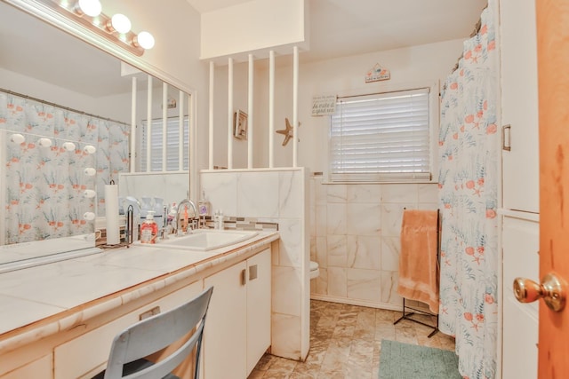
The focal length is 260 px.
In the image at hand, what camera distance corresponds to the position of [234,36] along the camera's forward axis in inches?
76.5

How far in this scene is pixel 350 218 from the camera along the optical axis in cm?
260

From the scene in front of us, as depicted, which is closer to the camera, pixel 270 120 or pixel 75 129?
pixel 75 129

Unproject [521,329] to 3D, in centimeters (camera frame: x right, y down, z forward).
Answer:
(77, 46, 86)

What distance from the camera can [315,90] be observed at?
2766 mm

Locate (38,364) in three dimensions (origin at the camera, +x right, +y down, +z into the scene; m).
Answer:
(-0.53, 0.38, 0.57)

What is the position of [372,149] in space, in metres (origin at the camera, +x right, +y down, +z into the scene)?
(0.85, -0.39, 2.58)

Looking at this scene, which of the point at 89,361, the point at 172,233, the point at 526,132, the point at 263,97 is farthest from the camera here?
the point at 263,97

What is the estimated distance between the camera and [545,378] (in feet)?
1.57

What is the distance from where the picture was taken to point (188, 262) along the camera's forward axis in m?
1.03

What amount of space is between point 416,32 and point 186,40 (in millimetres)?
1888

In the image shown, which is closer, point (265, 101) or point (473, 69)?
point (473, 69)

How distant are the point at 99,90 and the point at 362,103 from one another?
217cm

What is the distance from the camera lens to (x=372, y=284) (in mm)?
2531

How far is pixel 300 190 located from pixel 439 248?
124 cm

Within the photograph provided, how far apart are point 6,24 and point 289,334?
202cm

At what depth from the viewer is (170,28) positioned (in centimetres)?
173

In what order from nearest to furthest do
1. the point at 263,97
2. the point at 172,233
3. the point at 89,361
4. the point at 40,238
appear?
the point at 89,361 < the point at 40,238 < the point at 172,233 < the point at 263,97

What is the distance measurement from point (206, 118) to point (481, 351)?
2214 mm

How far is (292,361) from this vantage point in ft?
5.64

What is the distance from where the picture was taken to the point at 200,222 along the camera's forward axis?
1904 mm

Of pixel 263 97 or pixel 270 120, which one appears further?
pixel 263 97

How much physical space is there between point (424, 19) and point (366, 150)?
44.5 inches
